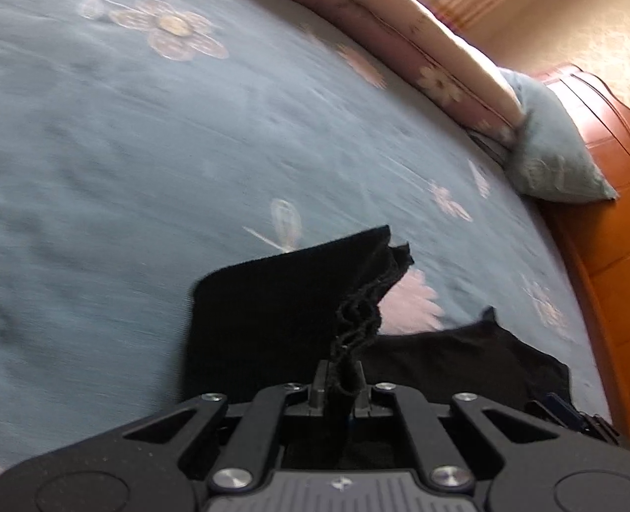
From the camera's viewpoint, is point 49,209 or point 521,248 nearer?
point 49,209

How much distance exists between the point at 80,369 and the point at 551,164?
1.299 meters

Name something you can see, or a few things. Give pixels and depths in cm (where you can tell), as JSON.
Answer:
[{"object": "black garment", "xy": [271, 324]}, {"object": "blue flowered bedspread", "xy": [121, 146], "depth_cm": 28.0}]

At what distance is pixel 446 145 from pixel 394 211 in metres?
0.440

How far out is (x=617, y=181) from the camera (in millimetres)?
994

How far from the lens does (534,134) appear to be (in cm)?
106.2

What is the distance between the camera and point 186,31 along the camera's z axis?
0.432 metres

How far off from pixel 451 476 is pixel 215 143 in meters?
0.355

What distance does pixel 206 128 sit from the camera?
35.4cm

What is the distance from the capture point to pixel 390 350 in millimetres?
337

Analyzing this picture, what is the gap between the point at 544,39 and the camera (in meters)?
1.675

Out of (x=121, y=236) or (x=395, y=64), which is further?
(x=395, y=64)

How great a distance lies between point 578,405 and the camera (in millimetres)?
587

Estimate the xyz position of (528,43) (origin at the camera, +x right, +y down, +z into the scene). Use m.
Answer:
(1.325, -1.403, 1.792)

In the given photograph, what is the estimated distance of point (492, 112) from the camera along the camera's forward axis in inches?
41.31

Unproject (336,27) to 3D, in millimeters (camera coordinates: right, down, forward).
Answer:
(47, -611, 850)

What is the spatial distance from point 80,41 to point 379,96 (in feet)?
1.931

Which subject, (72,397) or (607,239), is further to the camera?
(607,239)
